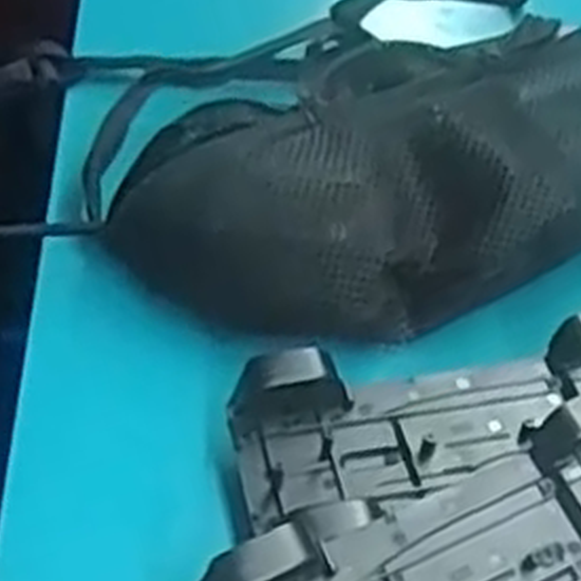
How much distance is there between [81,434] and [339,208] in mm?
133

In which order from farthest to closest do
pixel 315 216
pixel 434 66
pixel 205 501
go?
pixel 434 66 > pixel 315 216 > pixel 205 501

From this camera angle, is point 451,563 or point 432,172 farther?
point 432,172

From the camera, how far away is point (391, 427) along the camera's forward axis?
0.450 m

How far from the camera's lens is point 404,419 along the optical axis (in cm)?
45.2

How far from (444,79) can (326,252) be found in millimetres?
109

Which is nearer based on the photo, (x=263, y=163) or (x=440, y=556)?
(x=440, y=556)

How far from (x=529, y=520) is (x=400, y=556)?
0.156 feet

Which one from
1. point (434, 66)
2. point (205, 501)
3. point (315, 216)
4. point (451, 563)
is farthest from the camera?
point (434, 66)

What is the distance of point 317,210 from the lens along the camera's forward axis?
486 millimetres

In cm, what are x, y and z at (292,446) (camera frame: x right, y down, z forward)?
(0.1, 5.6, 43.8)

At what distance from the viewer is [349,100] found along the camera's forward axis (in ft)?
1.713

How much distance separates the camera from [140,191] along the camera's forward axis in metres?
0.493

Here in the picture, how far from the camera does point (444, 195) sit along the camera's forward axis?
0.488 m

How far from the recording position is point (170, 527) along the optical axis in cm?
43.0

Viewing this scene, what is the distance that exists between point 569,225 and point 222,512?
0.187 m

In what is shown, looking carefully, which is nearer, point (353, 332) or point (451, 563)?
point (451, 563)

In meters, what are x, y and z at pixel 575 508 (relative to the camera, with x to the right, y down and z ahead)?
(0.097, 0.074, 0.407)

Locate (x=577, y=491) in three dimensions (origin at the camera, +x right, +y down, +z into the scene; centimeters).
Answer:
(9.8, 6.9, 41.0)

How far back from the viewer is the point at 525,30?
0.577m

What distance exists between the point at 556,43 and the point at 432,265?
0.566 ft

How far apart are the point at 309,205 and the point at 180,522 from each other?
136mm

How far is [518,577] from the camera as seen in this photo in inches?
15.57
